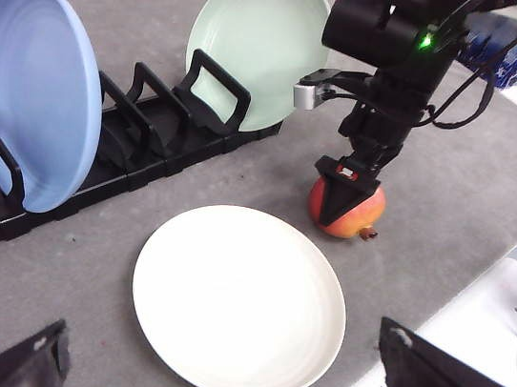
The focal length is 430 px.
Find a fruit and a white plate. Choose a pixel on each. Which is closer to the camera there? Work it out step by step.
Fruit: pixel (358, 221), depth ~ 47.7 cm
White plate: pixel (238, 300), depth ~ 42.5 cm
Depths: 42.5 < 47.7
Closer to the camera: white plate
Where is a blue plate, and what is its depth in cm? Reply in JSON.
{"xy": [35, 83], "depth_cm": 40.9}
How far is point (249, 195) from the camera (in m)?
0.523
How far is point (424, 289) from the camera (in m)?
0.494
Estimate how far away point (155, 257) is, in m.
0.424
